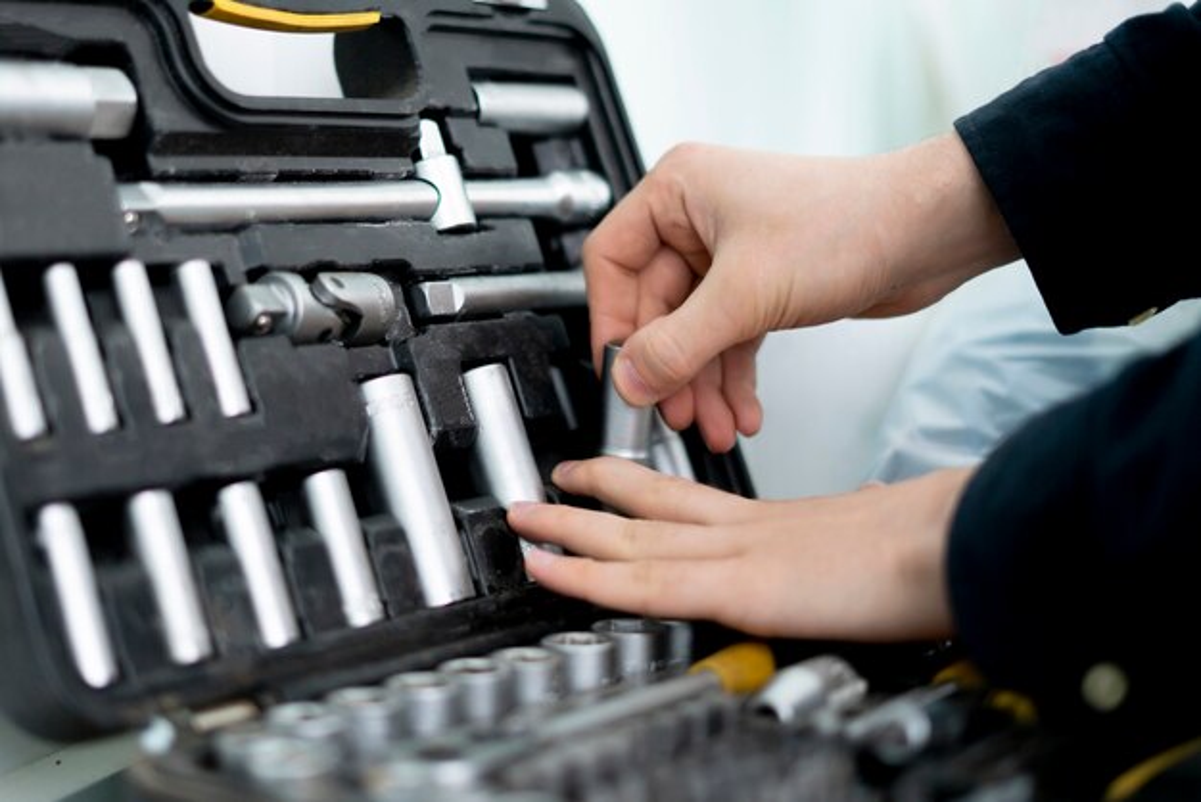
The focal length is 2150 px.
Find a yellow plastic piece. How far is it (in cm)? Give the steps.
Position in the image: (739, 666)
Endpoints: (689, 668), (774, 666)
Apparent span = sqrt((774 - 689)^2 + (668 - 666)^2) = 85 px
Actual span: about 3.2 cm
Depth = focal length * actual span / apparent span = 2150 * 3.2 / 85 = 80.9 cm
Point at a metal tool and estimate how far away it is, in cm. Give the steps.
Position in the image: (367, 202)
Endpoints: (121, 206), (609, 194)
Apparent span = sqrt((609 - 121)^2 + (206 - 194)^2) = 488 px
Actual span: about 21.2 cm
Depth = focal length * actual span / apparent span = 2150 * 21.2 / 488 = 93.4 cm
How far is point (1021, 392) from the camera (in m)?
1.258
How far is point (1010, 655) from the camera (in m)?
0.754
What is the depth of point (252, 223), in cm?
90.5
